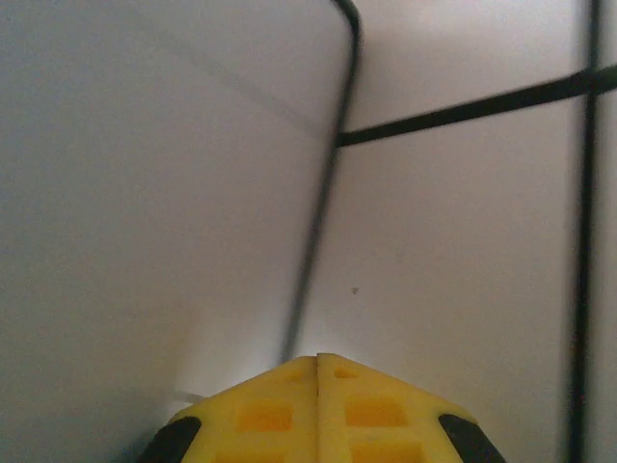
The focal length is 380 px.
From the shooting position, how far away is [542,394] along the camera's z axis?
6.8cm

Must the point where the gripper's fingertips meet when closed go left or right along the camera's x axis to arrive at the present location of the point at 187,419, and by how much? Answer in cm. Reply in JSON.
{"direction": "left", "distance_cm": 2.2}

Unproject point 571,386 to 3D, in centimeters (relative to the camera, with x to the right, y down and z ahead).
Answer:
(4.5, 2.6, 6.4)

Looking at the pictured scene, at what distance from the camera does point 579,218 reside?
0.063 m

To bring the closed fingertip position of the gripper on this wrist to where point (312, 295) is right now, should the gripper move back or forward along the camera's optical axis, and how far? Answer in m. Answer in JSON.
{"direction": "forward", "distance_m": 0.030}

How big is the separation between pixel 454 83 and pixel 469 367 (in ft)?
0.201

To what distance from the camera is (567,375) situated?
0.065 meters

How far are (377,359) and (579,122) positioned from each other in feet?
0.230

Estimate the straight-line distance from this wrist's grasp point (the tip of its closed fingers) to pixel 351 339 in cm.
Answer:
2.0

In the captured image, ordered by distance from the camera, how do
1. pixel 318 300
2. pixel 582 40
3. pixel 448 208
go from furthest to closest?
pixel 318 300 → pixel 448 208 → pixel 582 40

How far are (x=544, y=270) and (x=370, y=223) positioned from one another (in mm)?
45

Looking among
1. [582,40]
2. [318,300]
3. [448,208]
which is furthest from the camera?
[318,300]

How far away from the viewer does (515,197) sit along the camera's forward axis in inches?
2.84

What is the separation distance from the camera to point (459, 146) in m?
0.082

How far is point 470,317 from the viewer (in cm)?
8.0

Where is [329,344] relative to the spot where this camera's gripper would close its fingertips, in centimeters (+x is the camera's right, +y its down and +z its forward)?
(0.4, -0.1, 2.5)

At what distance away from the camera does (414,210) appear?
92 mm

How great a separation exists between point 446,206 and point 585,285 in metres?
0.031

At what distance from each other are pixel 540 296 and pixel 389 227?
0.128ft

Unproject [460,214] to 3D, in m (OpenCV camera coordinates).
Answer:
(0.033, -0.005, 0.082)

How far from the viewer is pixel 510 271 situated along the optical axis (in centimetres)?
7.3

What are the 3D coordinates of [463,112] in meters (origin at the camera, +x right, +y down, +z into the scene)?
(0.033, -0.027, 0.082)

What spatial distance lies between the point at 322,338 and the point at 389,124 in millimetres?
67

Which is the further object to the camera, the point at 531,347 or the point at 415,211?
the point at 415,211

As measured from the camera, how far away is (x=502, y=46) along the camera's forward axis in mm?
75

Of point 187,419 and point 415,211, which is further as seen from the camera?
point 415,211
